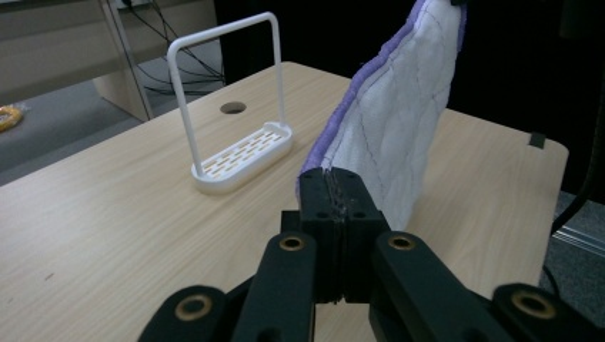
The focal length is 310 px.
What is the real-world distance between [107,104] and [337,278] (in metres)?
2.181

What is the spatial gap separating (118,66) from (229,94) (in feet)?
3.830

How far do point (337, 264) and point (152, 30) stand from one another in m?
1.737

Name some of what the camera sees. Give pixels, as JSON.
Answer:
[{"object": "cloth", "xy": [388, 134]}]

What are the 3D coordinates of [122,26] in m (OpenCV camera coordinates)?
(-0.804, -0.647, 1.375)

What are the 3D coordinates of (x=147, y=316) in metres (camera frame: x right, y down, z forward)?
(-0.140, 0.134, 0.280)

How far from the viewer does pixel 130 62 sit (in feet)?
4.875

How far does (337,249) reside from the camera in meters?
0.081

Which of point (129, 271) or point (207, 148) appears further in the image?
point (207, 148)

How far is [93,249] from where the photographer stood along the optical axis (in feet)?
1.100

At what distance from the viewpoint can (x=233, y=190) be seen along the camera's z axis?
411 millimetres

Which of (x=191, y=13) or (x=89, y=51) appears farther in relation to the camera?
(x=191, y=13)

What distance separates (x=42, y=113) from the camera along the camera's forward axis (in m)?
1.790

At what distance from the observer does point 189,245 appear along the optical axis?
342 mm

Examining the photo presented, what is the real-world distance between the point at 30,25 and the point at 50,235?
4.192ft

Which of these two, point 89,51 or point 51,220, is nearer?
point 51,220

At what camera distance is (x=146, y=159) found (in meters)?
0.464

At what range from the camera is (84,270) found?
12.46 inches
